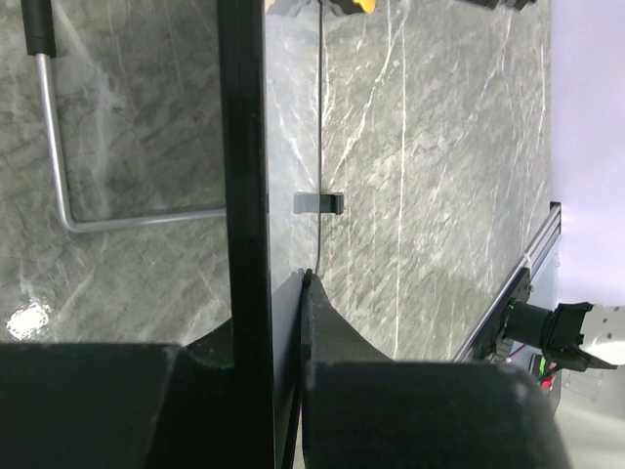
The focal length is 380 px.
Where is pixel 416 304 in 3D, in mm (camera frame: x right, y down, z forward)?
(116, 74, 422)

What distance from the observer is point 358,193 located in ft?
1.056

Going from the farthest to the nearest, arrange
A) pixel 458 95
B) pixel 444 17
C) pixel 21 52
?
pixel 458 95, pixel 444 17, pixel 21 52

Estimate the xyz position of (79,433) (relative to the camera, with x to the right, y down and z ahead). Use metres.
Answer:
(-0.018, 0.016, 0.030)

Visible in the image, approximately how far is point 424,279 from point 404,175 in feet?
0.417

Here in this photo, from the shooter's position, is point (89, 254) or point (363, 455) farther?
point (89, 254)

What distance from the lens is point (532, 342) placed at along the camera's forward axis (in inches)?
22.38

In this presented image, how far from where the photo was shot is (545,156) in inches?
25.34

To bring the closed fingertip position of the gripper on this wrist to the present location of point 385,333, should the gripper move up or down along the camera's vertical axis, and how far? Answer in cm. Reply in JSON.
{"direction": "down", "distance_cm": 8.0}

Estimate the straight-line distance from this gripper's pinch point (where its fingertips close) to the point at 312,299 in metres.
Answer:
0.038

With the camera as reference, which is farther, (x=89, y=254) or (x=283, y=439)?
(x=89, y=254)

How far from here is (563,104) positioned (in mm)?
637

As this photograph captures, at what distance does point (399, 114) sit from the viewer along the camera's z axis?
34.1 cm

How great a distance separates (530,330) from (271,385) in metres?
0.620

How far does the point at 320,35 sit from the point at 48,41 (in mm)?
164

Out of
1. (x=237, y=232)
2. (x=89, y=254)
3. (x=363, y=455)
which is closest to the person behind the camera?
(x=363, y=455)

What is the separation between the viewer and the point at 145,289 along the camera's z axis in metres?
0.211

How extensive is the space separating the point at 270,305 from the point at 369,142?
0.276 metres

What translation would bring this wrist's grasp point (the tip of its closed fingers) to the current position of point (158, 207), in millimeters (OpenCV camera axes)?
(-77, -34, 59)

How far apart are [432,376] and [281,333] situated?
46 mm

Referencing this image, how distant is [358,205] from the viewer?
32.4cm

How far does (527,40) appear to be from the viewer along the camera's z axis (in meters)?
0.510

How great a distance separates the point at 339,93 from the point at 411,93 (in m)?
0.098

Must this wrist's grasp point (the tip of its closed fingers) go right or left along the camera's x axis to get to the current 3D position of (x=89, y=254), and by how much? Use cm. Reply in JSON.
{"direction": "left", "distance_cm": 10.4}

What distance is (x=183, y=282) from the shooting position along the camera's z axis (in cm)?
22.5

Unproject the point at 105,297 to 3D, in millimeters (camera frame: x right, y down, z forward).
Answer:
(-106, 31, 197)

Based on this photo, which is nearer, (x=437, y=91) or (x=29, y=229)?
(x=29, y=229)
